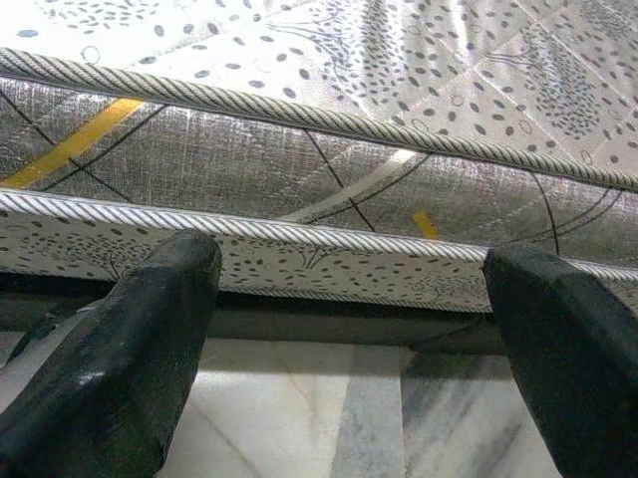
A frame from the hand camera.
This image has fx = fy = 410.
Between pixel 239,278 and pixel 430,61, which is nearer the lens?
pixel 430,61
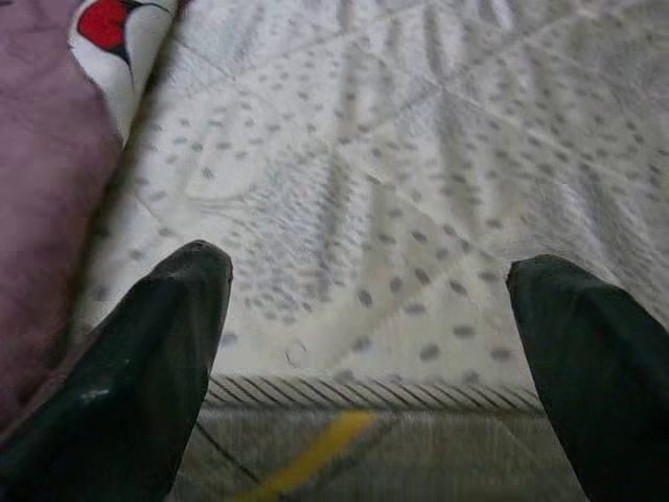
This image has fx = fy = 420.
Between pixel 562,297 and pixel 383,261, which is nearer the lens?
pixel 562,297
